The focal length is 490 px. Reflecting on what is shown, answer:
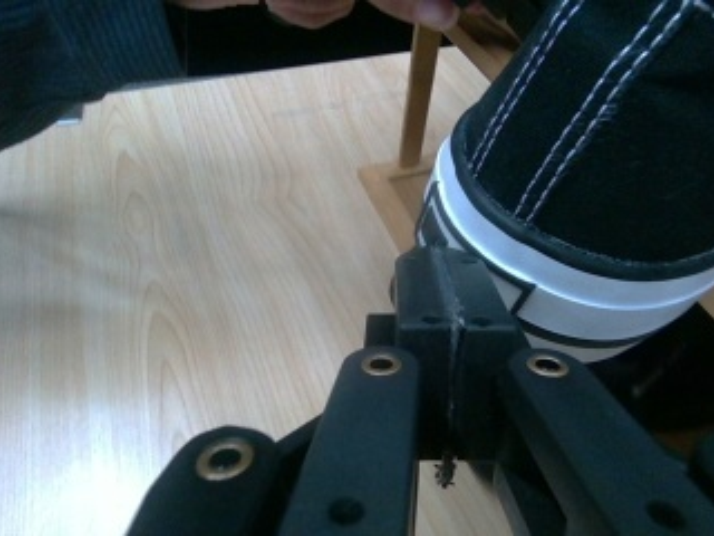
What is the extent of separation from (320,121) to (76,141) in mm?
221

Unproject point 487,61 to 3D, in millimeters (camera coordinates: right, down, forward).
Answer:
(58, -92, 212)

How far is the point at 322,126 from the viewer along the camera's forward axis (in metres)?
0.48

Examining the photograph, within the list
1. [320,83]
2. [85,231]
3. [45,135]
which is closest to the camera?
[85,231]

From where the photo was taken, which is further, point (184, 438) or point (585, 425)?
point (184, 438)

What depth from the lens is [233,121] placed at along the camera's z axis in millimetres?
481

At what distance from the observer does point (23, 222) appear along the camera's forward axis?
390mm

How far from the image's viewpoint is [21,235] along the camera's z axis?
15.04 inches

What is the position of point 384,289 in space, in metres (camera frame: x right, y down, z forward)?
(0.022, 0.016, 0.365)

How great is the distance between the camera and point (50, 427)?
0.29 m

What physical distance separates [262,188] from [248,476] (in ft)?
1.27

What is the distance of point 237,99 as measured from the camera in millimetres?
506

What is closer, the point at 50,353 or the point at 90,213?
the point at 50,353

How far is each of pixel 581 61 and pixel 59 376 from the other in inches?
13.13

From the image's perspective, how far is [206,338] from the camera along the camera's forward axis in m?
0.33

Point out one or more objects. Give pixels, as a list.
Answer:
- overhanging sneaker (628,144)
- sleeve (36,68)

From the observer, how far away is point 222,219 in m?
0.40

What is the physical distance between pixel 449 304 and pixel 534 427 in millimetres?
29
